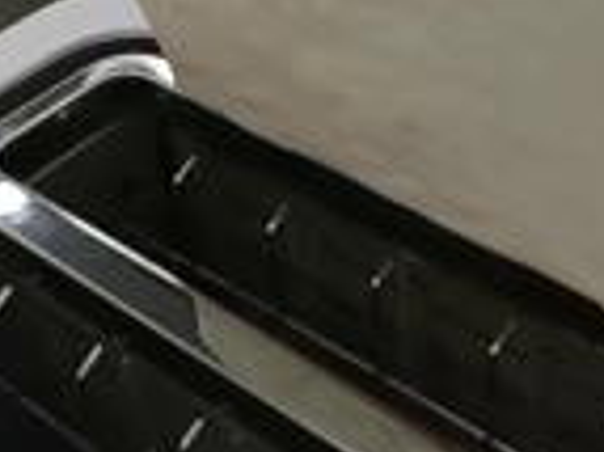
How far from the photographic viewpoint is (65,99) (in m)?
0.25

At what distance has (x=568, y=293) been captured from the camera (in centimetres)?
20.8

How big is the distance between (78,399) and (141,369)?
0.080ft

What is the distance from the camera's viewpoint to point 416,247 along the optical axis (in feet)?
0.74

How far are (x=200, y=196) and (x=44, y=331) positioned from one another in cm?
4.8

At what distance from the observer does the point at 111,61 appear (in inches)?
10.23

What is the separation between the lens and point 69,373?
0.23 metres

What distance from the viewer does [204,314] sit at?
20.5 centimetres

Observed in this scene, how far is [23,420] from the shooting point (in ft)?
0.81

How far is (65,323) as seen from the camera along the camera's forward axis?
0.730 feet

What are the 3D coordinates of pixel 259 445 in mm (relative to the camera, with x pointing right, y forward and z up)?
(-6, 195, -34)

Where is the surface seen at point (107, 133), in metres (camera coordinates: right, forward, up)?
(-0.039, 0.256, 0.019)

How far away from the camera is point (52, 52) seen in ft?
0.86

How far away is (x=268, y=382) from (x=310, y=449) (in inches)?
0.49

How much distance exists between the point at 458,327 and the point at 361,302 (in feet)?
0.07

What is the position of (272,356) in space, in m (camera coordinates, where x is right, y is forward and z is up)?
(-0.005, 0.197, -0.020)
